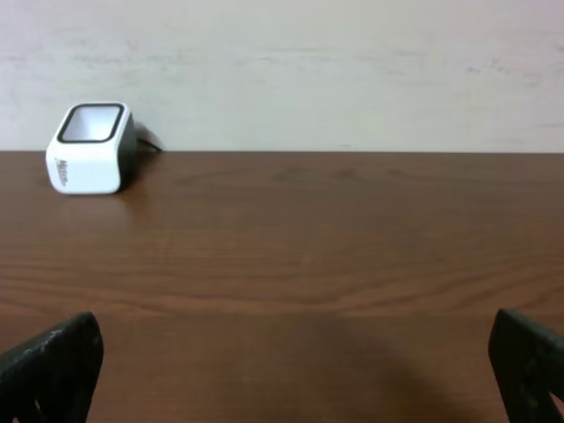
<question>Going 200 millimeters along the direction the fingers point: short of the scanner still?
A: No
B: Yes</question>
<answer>B: Yes</answer>
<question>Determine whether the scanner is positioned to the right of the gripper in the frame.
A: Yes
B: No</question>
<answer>B: No</answer>
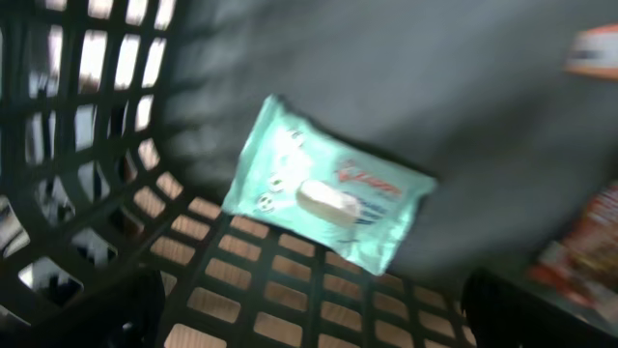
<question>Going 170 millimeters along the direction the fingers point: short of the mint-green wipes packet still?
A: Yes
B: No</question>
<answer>B: No</answer>
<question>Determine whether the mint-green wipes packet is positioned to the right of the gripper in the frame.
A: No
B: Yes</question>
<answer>B: Yes</answer>
